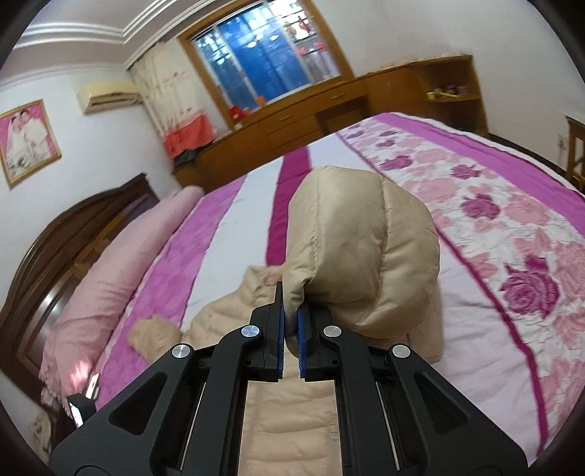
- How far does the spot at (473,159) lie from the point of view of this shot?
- 46 cm
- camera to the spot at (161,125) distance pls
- 206 cm
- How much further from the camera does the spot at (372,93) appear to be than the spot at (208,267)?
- 102 cm
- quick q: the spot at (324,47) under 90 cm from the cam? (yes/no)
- No
